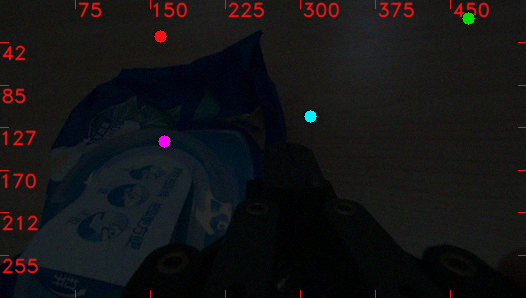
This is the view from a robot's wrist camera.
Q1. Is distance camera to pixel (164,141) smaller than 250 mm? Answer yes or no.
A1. Yes.

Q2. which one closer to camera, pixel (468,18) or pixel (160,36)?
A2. Pixel (468,18).

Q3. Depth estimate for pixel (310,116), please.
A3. Around 168 mm.

